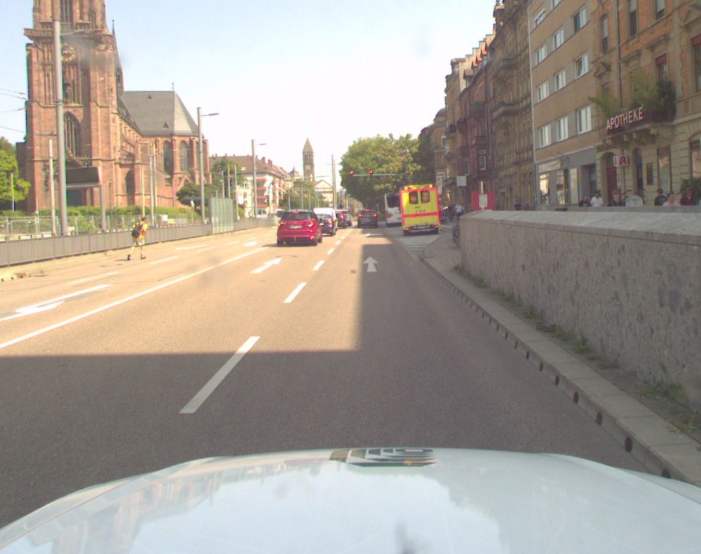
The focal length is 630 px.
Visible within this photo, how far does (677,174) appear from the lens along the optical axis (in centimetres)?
2606

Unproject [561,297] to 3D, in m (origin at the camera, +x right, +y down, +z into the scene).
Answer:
(2.41, 0.21, 7.17)

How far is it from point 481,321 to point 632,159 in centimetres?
2565

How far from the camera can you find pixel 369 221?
5577 centimetres

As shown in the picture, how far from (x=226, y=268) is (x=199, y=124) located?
2792 cm

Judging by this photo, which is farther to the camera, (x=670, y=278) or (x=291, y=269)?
(x=291, y=269)

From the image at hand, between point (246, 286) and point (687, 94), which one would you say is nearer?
point (246, 286)

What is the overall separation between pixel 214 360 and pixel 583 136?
116 feet

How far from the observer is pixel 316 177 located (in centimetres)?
7273

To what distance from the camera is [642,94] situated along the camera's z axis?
26.3m

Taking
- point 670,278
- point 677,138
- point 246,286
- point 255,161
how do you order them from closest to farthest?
1. point 670,278
2. point 246,286
3. point 677,138
4. point 255,161

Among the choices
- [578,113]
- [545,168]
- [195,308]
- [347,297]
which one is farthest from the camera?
[545,168]

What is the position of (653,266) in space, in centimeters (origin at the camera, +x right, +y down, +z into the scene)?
(230, -9, 472)

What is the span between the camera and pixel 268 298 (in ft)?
38.2

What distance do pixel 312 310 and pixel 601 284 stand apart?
5.05 metres

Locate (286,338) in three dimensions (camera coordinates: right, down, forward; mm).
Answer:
(-779, 716, 7882)

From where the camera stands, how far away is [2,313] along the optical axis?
11.1 m

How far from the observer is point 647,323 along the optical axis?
16.1ft

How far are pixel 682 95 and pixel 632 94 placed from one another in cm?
205

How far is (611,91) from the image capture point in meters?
31.9

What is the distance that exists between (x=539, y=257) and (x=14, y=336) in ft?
22.3

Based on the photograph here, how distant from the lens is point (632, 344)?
5.22 m

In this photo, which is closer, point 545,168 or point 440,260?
point 440,260
